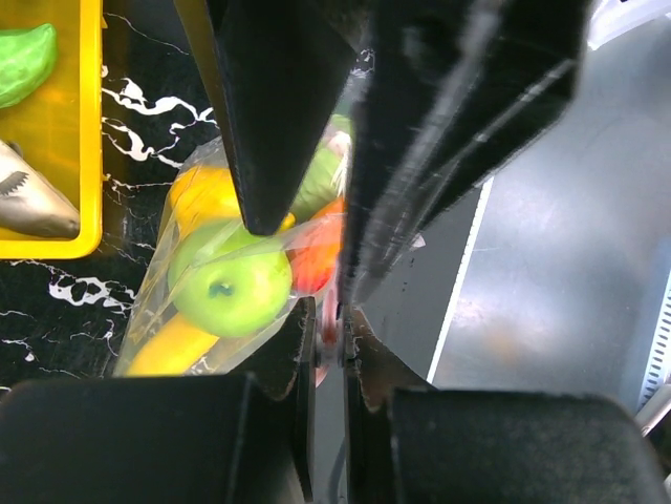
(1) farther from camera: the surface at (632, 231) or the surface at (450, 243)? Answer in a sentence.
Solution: For the surface at (632, 231) versus the surface at (450, 243), the deeper object is the surface at (632, 231).
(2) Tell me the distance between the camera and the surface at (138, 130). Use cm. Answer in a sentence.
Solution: Measured from the camera, the surface at (138, 130) is 34.8 centimeters away.
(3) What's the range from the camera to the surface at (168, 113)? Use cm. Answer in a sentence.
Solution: From the lens, the surface at (168, 113) is about 35.6 centimeters away.
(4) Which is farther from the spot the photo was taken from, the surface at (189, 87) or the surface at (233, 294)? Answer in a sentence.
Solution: Measured from the camera, the farther of the surface at (189, 87) and the surface at (233, 294) is the surface at (189, 87).
